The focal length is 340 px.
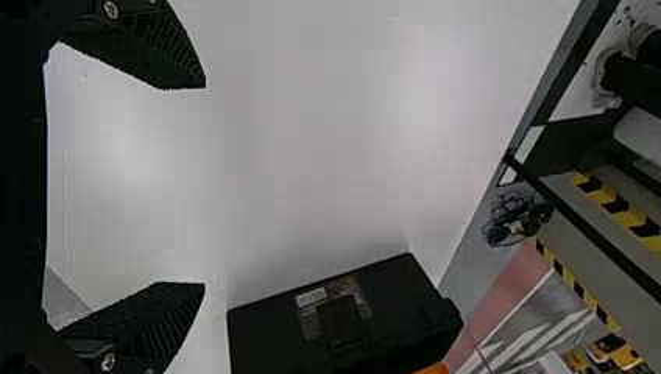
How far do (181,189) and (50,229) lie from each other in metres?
0.130

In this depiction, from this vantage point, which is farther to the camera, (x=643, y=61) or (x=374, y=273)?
(x=643, y=61)

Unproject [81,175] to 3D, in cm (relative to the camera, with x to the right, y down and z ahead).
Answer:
(-22.7, -0.9, 30.6)

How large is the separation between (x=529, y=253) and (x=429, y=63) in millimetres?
3108

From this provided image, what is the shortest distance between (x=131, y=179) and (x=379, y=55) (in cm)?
26.8

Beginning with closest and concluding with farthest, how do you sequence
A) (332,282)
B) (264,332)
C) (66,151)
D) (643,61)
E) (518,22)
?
(66,151) → (518,22) → (264,332) → (332,282) → (643,61)

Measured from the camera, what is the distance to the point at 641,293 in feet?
6.398

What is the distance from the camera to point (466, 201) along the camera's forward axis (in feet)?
1.831

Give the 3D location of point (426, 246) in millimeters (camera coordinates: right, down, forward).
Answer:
(174, 112, 616)

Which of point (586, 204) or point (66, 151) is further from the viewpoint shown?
point (586, 204)

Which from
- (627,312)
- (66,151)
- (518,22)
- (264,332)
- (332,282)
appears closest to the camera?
(66,151)

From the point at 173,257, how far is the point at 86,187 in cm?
13.9

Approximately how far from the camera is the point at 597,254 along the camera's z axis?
7.071 ft

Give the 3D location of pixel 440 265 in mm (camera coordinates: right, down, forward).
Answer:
(224, 164, 691)

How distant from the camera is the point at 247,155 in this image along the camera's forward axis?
1.153ft

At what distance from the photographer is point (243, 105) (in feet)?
1.027

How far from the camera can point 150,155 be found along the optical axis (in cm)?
31.5

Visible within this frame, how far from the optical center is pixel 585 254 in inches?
87.98

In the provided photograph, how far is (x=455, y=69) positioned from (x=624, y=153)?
2.413 metres

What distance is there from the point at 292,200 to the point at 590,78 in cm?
185.2

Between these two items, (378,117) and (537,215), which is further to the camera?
(537,215)

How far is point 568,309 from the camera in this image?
476.6 centimetres

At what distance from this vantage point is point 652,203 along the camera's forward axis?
1.919 meters
